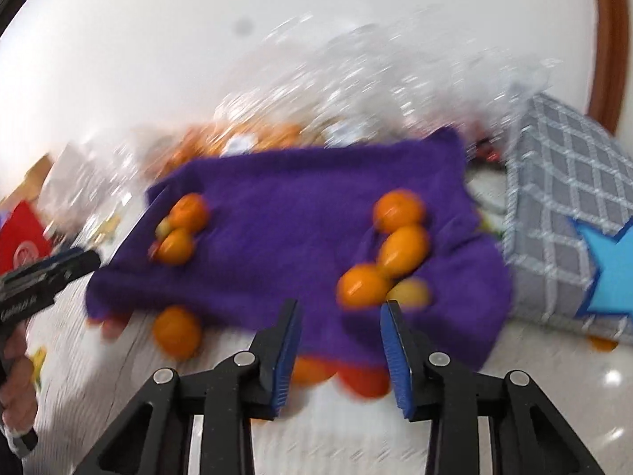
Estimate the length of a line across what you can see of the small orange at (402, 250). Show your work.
True size: about 3.1 cm
Edge pixels: (390, 235), (417, 267)
Apparent size = sqrt((417 - 390)^2 + (267 - 235)^2) = 42 px
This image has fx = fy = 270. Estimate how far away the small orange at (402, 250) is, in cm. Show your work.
Depth = focal length * true size / apparent size = 270 * 3.1 / 42 = 19.9 cm
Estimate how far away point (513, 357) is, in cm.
14.6
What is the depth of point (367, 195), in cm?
28.0
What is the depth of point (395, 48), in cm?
29.0
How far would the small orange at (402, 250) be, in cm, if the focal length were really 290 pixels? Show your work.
Depth = focal length * true size / apparent size = 290 * 3.1 / 42 = 21.4 cm
